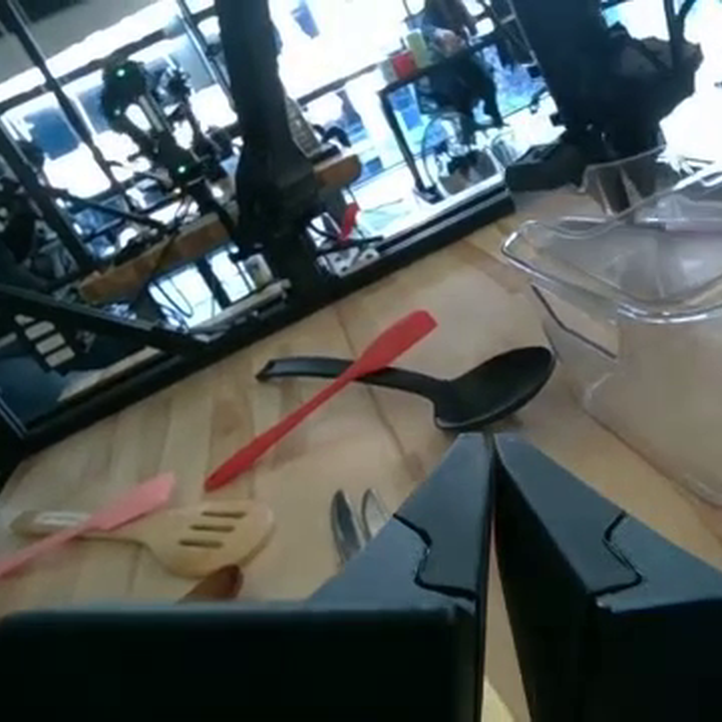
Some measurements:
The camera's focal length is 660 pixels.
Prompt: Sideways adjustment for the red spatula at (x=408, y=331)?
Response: 3.4 cm left

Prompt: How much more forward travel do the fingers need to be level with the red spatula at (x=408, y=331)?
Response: 35.8 cm

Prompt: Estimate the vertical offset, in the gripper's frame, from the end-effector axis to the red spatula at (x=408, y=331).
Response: 9.6 cm down

